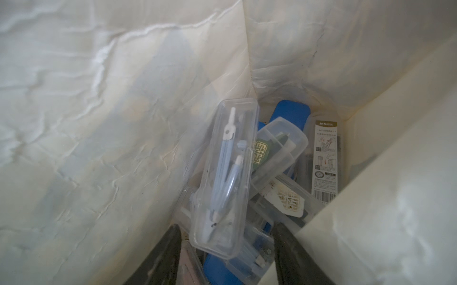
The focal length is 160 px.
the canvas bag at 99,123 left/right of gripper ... Left.
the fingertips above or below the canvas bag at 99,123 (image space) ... Below.
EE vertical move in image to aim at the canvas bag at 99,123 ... Up.
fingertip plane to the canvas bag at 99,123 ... 0.016 metres.
